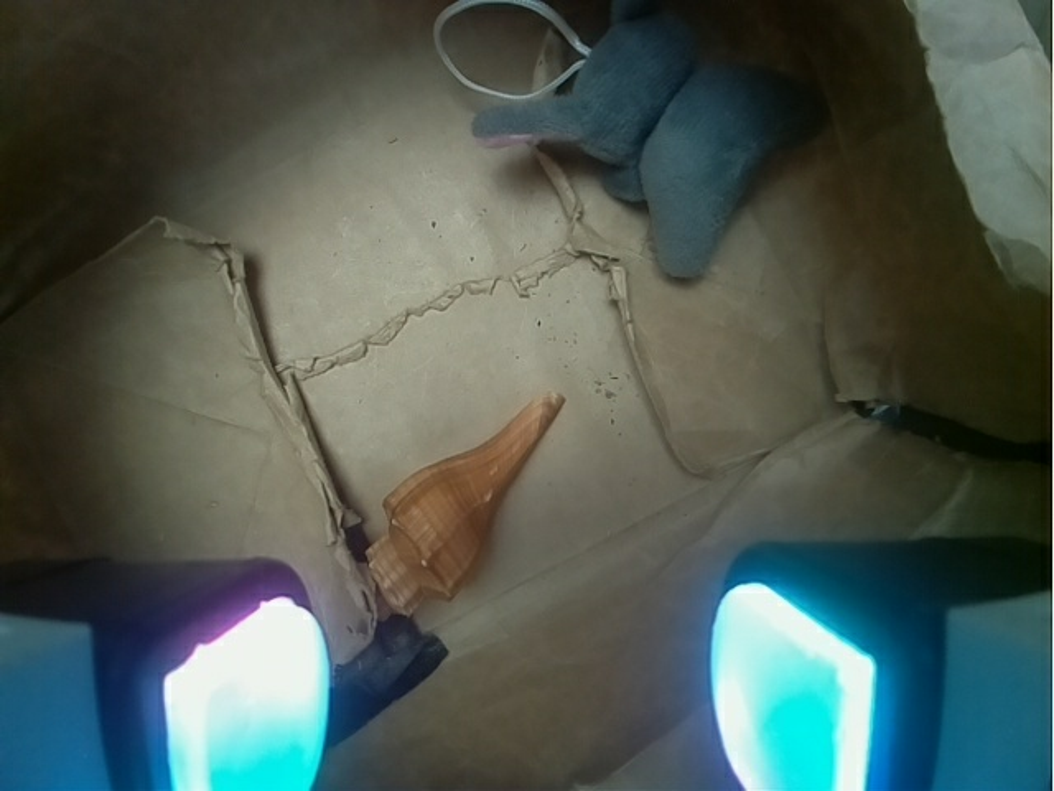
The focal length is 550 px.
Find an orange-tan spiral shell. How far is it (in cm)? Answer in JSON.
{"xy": [458, 506], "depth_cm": 16.4}
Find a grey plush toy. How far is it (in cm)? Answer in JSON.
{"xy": [676, 117], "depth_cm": 13.7}
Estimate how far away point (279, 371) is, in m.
0.178
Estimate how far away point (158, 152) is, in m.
0.162
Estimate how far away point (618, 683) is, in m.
0.174
